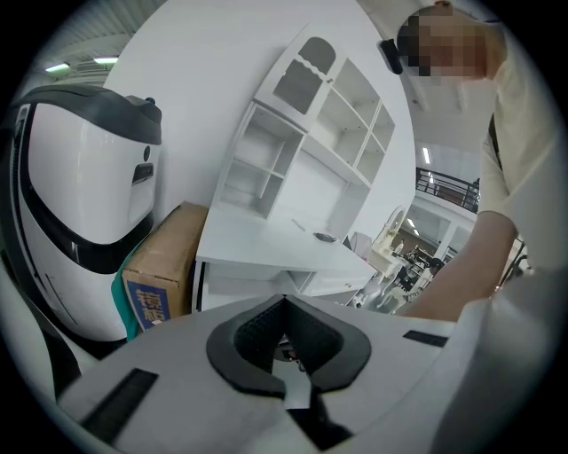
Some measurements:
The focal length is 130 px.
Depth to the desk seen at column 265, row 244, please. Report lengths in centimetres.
approximately 47.6 centimeters
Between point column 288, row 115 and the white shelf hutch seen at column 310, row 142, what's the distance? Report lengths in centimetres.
approximately 22.1 centimeters
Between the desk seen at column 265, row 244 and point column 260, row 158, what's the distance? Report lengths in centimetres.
approximately 58.9 centimeters
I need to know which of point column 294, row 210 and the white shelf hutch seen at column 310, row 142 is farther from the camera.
point column 294, row 210
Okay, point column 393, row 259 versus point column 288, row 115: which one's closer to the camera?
point column 288, row 115
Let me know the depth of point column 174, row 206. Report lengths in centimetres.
approximately 69.1 centimeters
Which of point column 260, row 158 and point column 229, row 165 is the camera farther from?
point column 260, row 158
